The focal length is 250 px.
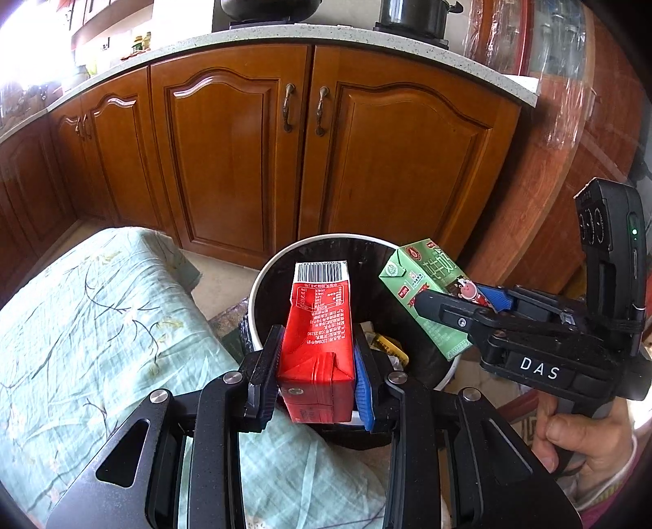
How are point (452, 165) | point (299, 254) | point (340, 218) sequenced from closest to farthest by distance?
point (299, 254)
point (452, 165)
point (340, 218)

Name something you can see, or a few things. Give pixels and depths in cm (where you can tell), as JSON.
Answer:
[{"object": "red milk carton", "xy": [320, 326], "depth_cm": 11.0}, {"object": "green carton", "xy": [424, 281], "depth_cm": 15.4}, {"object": "pale green floral cloth", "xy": [82, 326]}, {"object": "curved wooden cabinet", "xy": [571, 163]}]

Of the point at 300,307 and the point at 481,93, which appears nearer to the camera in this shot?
the point at 300,307

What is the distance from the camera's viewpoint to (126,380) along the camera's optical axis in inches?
6.04

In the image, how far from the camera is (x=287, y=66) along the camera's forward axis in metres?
0.373

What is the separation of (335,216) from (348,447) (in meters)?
0.507

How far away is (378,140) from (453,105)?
6.98 inches

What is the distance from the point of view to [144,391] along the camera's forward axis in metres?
0.151

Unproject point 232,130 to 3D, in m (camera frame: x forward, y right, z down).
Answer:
(0.496, -0.187, -0.317)

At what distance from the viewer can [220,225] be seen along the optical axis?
72.0 centimetres

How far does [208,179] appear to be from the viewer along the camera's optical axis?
609 mm

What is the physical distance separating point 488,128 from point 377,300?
1.379 ft

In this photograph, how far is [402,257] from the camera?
0.163 meters

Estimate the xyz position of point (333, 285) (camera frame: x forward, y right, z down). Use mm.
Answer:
(132, 10, 9)

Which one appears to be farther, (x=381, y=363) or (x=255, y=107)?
(x=255, y=107)

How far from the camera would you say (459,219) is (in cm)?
51.2

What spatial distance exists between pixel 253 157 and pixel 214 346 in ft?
1.567

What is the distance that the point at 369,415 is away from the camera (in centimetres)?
6.6
